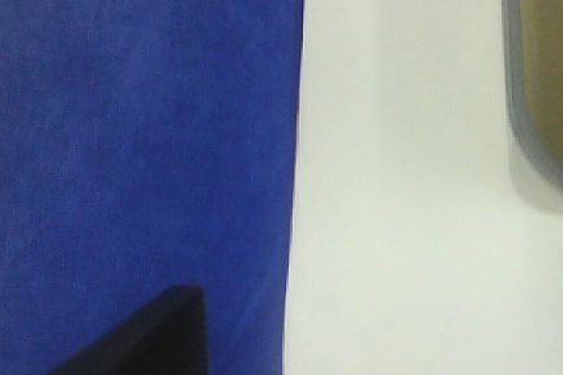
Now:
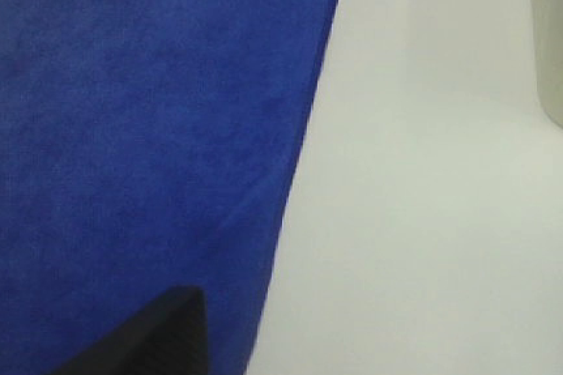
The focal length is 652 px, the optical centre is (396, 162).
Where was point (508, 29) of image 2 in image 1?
[476, 83]
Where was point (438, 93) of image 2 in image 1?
[410, 172]
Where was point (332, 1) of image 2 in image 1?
[295, 60]
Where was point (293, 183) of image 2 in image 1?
[287, 287]
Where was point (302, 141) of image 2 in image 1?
[289, 235]
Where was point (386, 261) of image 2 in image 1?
[375, 359]
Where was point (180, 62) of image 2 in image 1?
[159, 155]
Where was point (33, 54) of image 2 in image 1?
[16, 159]
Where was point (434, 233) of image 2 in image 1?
[414, 327]
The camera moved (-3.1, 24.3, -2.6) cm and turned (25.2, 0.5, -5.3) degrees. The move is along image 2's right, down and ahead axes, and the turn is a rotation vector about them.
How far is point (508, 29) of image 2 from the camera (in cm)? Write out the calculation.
Match in image 1: (476, 83)
Lens distortion: small
Without the rotation = (476, 83) rotated by (-25.2, -0.5, 5.3) degrees = (467, 385)
Disparity in y = 385 - 29 = 356 px
Pixels from centre = 385 - 162 = 223 px
Depth = (focal length · move down - pixels from centre · move ahead) / disparity = (652 · 24.3 - 223 · (-2.6)) / 356 = (15843.6 - (-579.8)) / 356 = 16423.4 / 356 = 46.1 cm
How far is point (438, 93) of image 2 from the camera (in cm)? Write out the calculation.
Match in image 1: (410, 172)
Lens distortion: small
Without the rotation = (410, 172) rotated by (-25.2, -0.5, 5.3) degrees = (390, 482)
Disparity in y = 482 - 93 = 389 px
Pixels from centre = 482 - 162 = 320 px
Depth = (focal length · move down - pixels from centre · move ahead) / disparity = (652 · 24.3 - 320 · (-2.6)) / 389 = (15843.6 - (-832)) / 389 = 16675.6 / 389 = 42.9 cm
